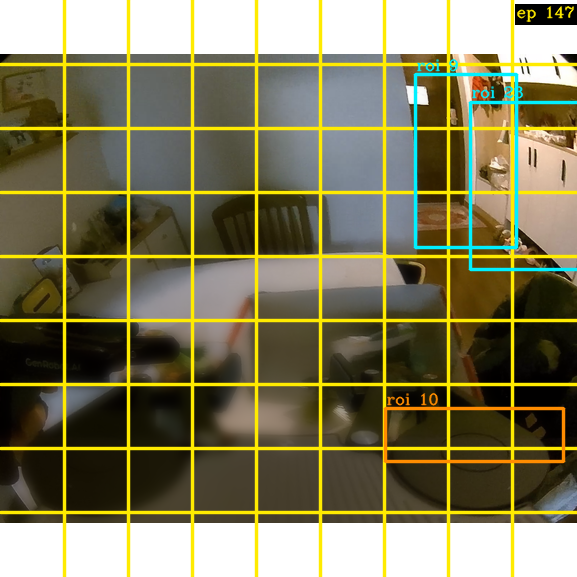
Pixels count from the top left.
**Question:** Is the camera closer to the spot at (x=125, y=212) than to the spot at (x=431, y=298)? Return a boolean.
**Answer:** False

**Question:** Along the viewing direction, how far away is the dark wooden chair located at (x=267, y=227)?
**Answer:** 125.1 centimeters.

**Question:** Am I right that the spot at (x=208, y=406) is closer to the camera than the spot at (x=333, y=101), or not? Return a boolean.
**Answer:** True

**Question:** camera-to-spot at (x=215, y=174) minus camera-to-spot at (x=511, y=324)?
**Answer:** 70.8 centimeters.

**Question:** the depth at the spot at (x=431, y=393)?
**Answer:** 7.2 centimeters.

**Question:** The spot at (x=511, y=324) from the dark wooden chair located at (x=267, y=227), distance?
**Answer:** 107.3 centimeters.

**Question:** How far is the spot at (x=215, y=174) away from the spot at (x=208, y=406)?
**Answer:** 132.0 centimeters.

